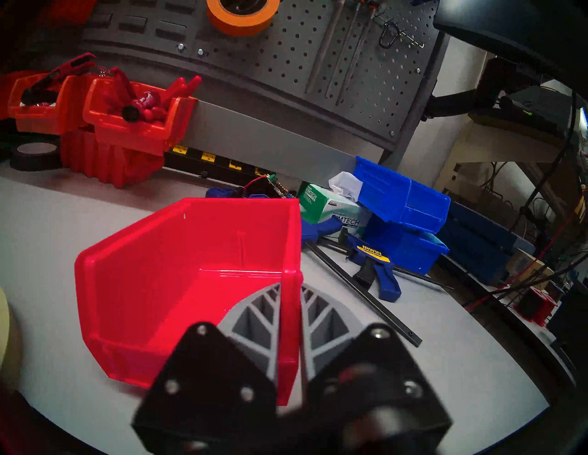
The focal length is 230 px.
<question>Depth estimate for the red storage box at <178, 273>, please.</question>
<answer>177 millimeters</answer>
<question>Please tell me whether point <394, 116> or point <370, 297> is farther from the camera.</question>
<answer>point <394, 116></answer>
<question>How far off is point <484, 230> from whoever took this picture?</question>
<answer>510 millimeters</answer>
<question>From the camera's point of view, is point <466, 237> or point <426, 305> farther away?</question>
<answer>point <466, 237></answer>
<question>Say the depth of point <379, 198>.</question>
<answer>379 millimeters</answer>
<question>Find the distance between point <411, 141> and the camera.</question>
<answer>641 millimeters</answer>
